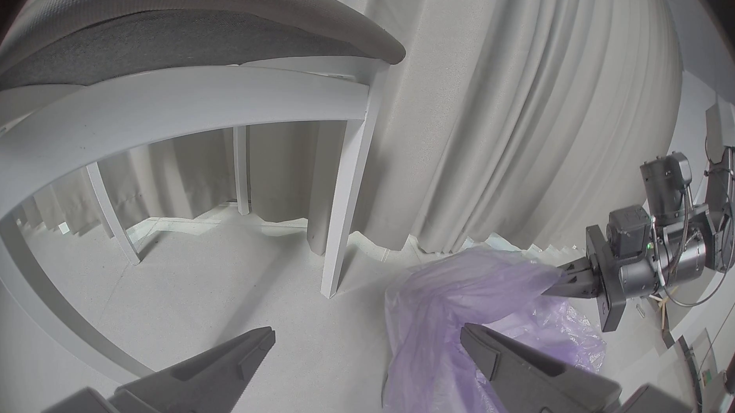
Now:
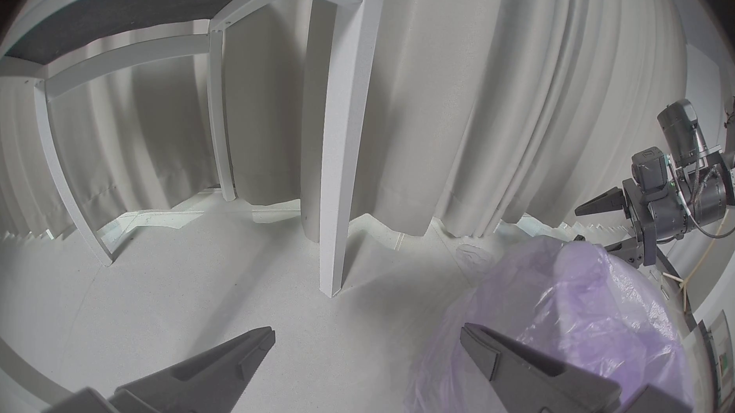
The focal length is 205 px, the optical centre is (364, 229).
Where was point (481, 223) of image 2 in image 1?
[449, 242]
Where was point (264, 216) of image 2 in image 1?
[272, 229]
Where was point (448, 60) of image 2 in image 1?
[426, 122]
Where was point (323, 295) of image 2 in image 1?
[322, 297]
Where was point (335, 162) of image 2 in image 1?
[340, 210]
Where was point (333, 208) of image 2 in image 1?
[337, 237]
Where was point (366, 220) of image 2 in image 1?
[357, 237]
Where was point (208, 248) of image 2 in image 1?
[229, 255]
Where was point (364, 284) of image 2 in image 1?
[354, 288]
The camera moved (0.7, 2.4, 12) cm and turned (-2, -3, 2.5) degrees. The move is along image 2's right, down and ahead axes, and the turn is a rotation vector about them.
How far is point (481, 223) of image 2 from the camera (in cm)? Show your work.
In image 1: (449, 242)
Lens distortion: too large to triangulate
Depth ~ 45.4 cm
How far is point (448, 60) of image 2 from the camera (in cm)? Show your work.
In image 1: (426, 122)
Lens distortion: too large to triangulate
Depth ~ 24.6 cm
